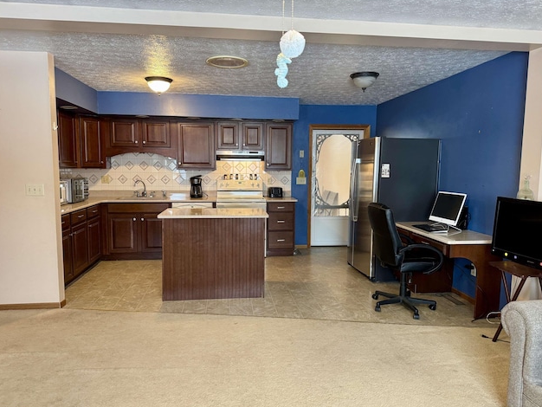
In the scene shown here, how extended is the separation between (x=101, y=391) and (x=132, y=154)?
4143 mm

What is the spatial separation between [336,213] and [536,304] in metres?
4.36

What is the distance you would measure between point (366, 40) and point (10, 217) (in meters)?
3.47

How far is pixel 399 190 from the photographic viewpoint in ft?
14.0

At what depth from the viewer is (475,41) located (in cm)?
274

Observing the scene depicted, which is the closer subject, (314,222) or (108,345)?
(108,345)

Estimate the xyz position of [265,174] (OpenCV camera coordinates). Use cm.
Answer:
(-9, -48, 601)

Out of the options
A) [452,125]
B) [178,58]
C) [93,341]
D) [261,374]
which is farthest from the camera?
[452,125]

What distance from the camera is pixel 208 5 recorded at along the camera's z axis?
2370mm

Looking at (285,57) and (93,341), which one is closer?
(285,57)

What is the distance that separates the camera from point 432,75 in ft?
13.4

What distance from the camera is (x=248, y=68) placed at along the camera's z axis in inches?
149

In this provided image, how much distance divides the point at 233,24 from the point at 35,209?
8.18 ft

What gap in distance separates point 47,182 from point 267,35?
2403 mm

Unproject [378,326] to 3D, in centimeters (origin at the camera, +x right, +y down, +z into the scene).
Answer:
(95, 108, 318)

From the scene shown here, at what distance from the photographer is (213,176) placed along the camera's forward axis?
5.92 meters

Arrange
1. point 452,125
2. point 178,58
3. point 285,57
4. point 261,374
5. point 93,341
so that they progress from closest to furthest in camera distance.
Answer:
point 285,57, point 261,374, point 93,341, point 178,58, point 452,125

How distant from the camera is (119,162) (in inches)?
224

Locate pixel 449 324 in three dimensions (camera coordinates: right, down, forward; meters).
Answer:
(1.60, 1.08, 3.24)

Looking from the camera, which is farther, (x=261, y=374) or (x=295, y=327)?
(x=295, y=327)

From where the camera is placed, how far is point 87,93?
4.69m

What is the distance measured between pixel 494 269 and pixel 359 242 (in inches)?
65.8

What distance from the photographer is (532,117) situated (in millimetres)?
3003
